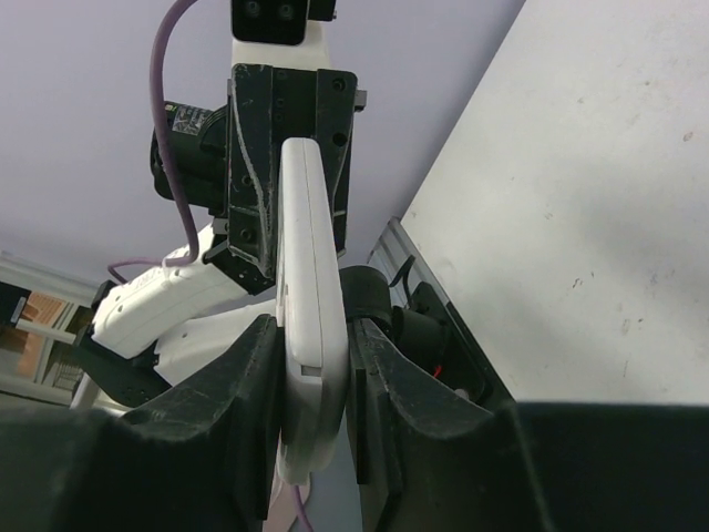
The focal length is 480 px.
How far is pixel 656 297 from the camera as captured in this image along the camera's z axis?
0.34 metres

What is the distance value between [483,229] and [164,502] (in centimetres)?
53.3

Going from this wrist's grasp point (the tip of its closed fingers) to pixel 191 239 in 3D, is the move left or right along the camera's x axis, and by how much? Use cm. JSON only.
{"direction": "left", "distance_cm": 12.3}

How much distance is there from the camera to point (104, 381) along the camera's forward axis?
0.50m

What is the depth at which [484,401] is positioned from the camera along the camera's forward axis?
1.491 ft

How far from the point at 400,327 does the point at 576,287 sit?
173 millimetres

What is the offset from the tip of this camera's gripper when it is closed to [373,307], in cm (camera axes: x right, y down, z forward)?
(3.0, 2.2, 31.5)

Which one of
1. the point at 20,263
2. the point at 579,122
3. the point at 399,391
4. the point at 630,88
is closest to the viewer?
the point at 399,391

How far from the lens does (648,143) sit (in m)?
0.39

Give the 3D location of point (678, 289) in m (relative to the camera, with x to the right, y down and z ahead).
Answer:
(0.212, 0.016, 0.327)

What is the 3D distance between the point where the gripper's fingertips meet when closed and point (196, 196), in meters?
0.24

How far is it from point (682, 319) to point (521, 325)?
14.3 cm

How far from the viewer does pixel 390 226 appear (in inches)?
30.51

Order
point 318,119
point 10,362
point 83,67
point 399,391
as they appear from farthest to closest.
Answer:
point 10,362, point 83,67, point 318,119, point 399,391

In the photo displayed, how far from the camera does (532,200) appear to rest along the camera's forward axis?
49.5cm

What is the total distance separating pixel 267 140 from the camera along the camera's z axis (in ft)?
0.80

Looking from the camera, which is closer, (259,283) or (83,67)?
(259,283)

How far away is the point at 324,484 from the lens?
0.64m

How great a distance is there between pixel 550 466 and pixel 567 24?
0.62 meters

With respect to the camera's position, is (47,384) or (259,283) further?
(47,384)

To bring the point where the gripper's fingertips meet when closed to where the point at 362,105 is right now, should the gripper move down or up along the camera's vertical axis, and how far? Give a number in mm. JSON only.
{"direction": "up", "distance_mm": 110}

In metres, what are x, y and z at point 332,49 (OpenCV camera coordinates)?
(-0.030, -0.294, 0.649)

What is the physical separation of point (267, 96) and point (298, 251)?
12.9cm

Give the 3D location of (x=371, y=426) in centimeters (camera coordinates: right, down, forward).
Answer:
(0.3, 3.0, 9.1)

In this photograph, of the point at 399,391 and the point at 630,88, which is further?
the point at 630,88

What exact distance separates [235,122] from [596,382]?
305 millimetres

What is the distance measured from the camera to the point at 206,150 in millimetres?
326
